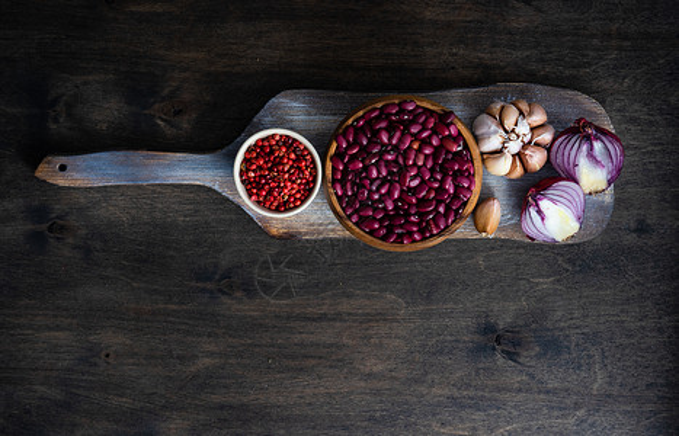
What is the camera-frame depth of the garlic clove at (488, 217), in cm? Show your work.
Opposite edges: (489, 197), (489, 237)
True size across the view: about 3.2 cm
Apparent size = 237 - 197 = 40 px
Focal length: about 950 px
Depth = focal length * true size / apparent size = 950 * 3.2 / 40 = 76.0 cm
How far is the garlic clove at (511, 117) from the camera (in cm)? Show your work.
Opposite edges: (510, 103), (510, 131)
True size across the view: about 2.2 cm
Apparent size = 131 - 103 = 28 px
Depth = focal length * true size / apparent size = 950 * 2.2 / 28 = 74.6 cm
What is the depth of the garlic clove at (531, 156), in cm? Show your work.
Opposite edges: (532, 144), (532, 172)
True size across the view: about 2.3 cm
Apparent size = 172 - 144 = 28 px
Depth = focal length * true size / apparent size = 950 * 2.3 / 28 = 78.0 cm
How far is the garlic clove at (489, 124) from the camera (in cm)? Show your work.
Opposite edges: (472, 129), (502, 129)
True size across the view: about 2.4 cm
Apparent size = 502 - 472 = 30 px
Depth = focal length * true size / apparent size = 950 * 2.4 / 30 = 76.0 cm
